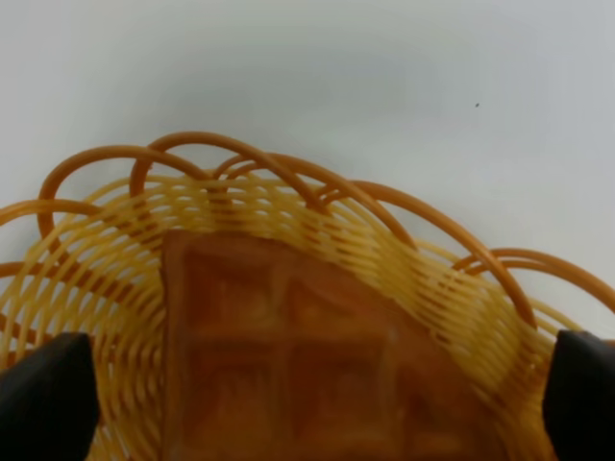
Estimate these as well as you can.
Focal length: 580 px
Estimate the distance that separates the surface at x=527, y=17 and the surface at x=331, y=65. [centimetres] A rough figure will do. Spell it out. seven centimetres
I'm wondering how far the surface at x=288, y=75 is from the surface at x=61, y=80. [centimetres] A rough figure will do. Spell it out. eight centimetres
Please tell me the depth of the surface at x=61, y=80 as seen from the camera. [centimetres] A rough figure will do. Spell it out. twenty-one centimetres
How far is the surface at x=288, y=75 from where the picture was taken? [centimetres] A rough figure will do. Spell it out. twenty centimetres
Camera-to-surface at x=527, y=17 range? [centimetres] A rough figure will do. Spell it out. nineteen centimetres
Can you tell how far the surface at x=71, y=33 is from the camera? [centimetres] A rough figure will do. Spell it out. twenty-one centimetres
